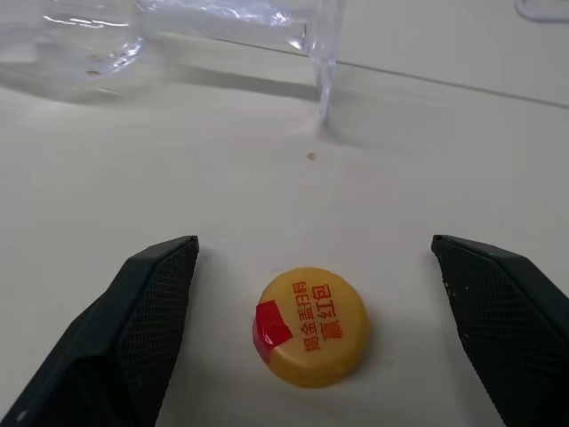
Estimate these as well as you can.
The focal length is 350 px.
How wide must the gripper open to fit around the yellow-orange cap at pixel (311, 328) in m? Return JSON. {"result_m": 0.029}
